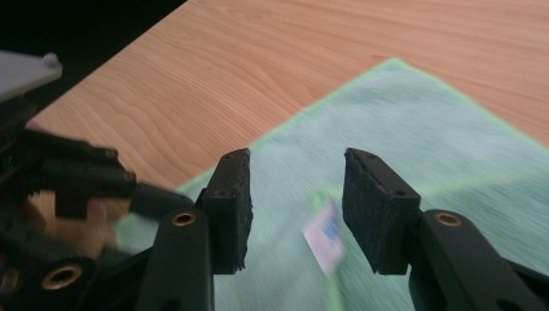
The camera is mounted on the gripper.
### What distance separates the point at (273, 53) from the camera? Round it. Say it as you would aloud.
Twenty-eight centimetres.

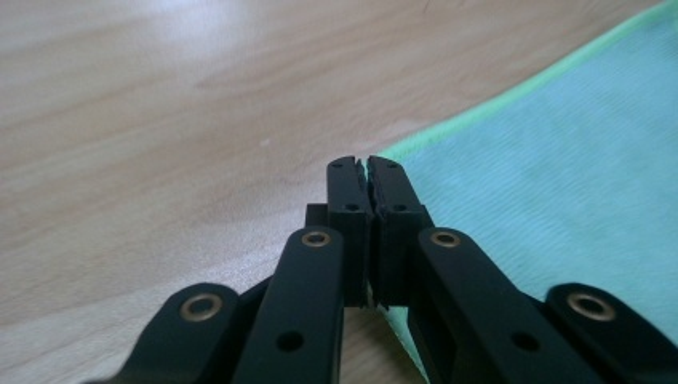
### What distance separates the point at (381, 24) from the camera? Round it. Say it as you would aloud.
Eighteen centimetres.

